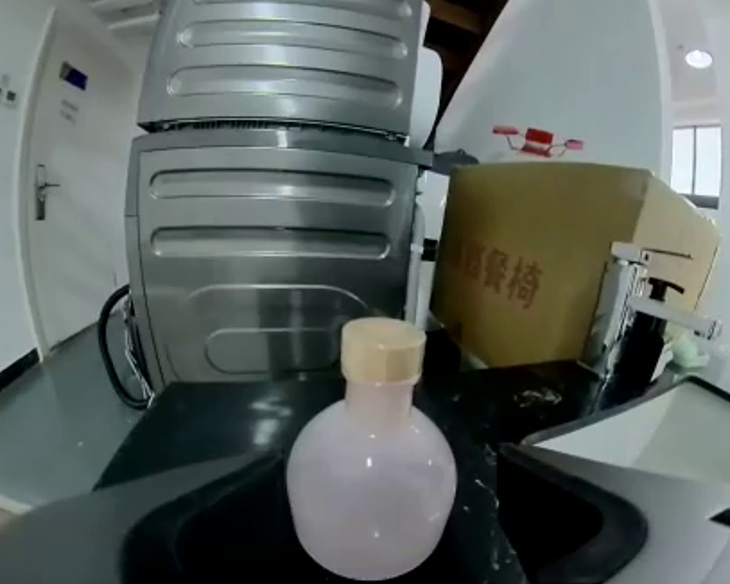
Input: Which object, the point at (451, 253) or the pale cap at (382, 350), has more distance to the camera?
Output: the point at (451, 253)
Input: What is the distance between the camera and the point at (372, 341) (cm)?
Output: 9.7 centimetres
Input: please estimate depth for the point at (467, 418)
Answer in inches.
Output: 7.8 inches
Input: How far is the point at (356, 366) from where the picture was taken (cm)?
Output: 9.9 centimetres
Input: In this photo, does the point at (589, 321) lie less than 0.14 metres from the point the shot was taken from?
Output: no
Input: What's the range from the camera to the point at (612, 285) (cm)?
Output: 25.1 centimetres
